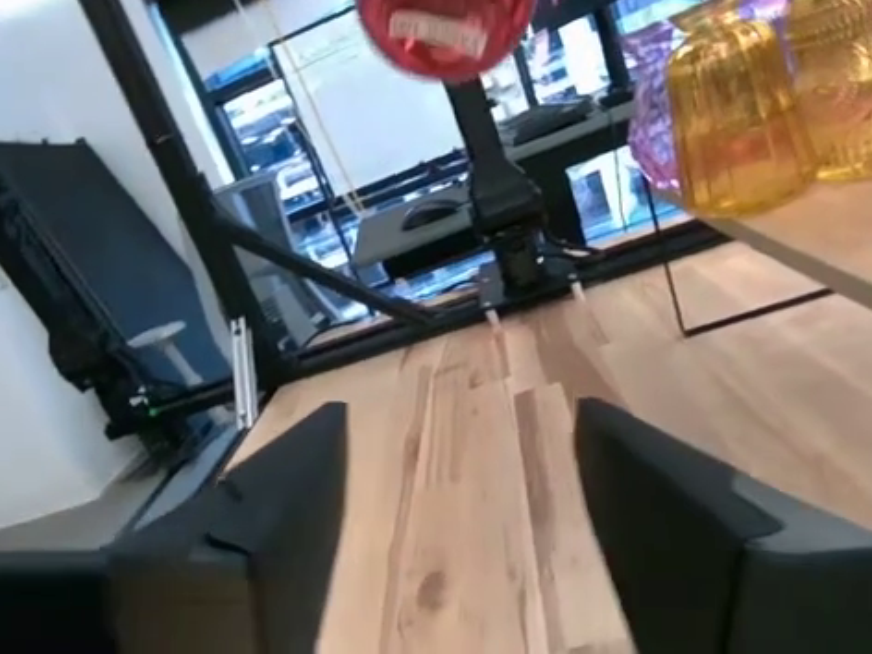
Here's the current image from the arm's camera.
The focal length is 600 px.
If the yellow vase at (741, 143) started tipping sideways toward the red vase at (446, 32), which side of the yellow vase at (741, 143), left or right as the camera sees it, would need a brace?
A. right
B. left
B
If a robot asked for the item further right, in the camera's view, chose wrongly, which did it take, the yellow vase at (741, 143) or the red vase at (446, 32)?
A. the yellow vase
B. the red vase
B
